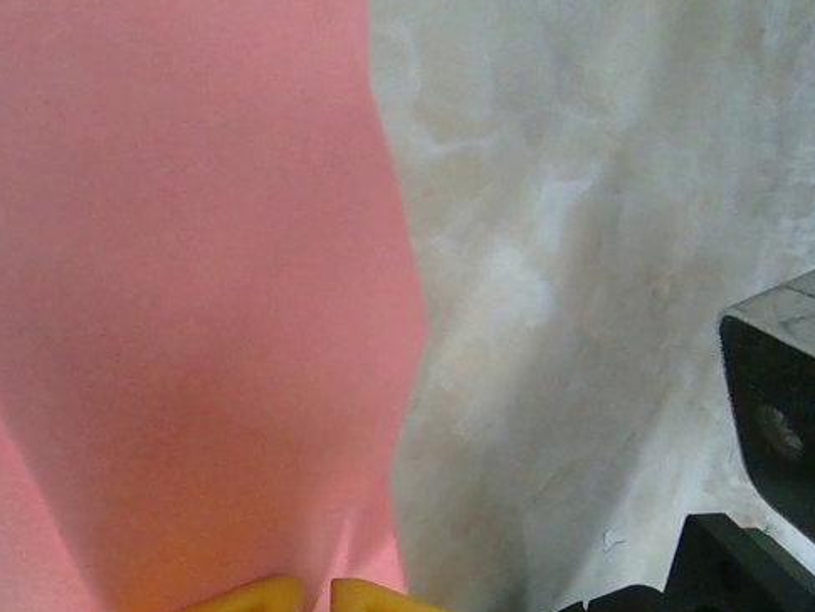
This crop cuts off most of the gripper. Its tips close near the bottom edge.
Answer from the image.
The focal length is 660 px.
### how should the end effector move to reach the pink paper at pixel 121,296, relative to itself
21 millimetres to the left, 48 millimetres up, 3 millimetres back

